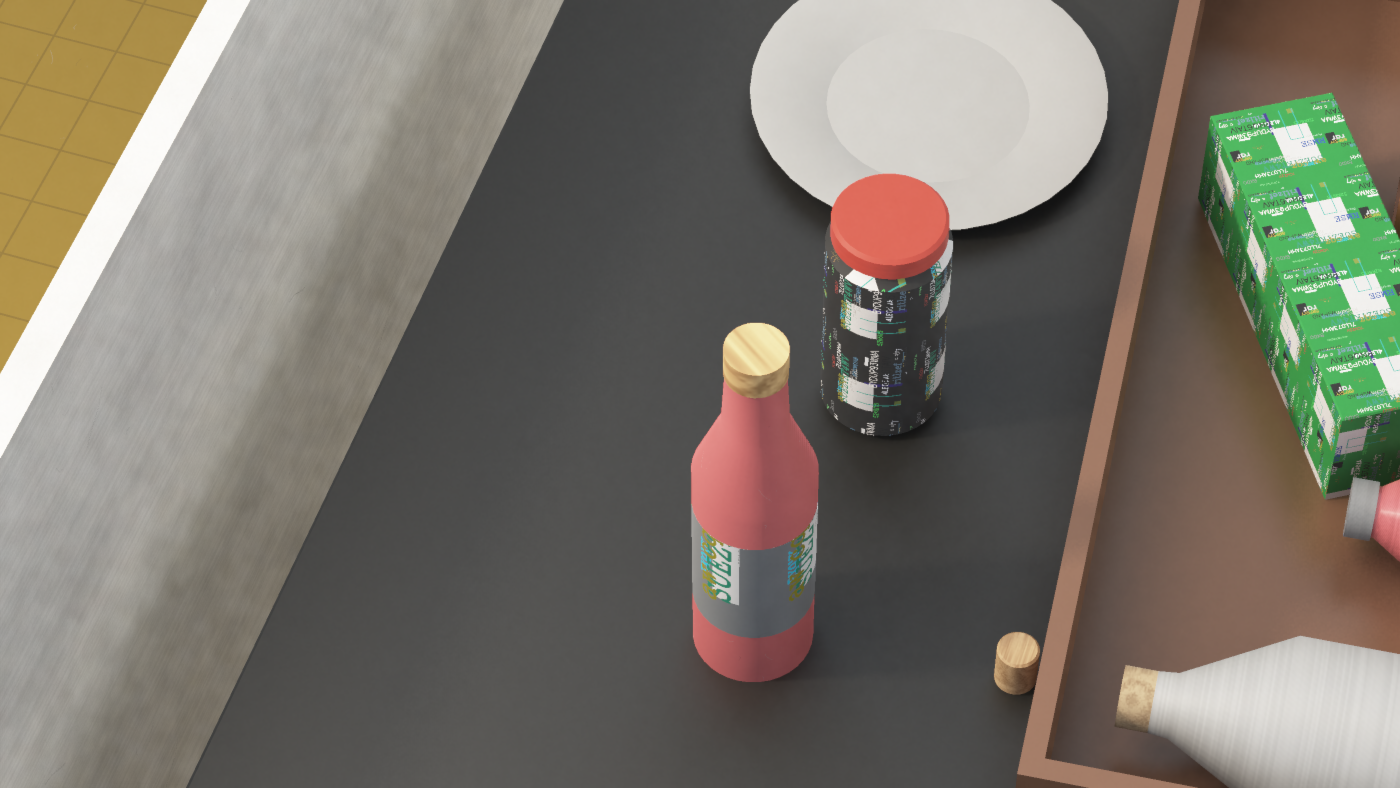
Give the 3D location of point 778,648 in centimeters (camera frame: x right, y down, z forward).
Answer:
(3.8, 12.4, 188.1)

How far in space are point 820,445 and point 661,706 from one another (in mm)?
178

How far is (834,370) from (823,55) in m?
0.25

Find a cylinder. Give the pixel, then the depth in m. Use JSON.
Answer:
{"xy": [1016, 663], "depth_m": 1.876}

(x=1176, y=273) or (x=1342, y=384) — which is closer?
(x=1342, y=384)

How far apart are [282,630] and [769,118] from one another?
1.336 feet

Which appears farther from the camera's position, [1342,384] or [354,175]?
[354,175]

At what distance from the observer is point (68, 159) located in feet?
9.79

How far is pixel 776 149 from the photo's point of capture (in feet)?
6.85

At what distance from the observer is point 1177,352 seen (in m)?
2.02

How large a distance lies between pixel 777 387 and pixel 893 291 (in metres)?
0.17

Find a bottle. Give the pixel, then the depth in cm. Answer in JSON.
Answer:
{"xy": [754, 518], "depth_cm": 179.0}

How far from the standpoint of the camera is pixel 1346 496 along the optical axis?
1.96 metres

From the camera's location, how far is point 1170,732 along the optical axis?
182.5cm

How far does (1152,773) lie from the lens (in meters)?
1.86

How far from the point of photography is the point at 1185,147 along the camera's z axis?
2.10 m

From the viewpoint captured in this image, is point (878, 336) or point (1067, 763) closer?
point (1067, 763)

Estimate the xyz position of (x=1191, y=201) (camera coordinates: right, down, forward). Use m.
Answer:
(0.265, -0.104, 2.080)

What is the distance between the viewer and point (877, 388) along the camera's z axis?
195.1 cm
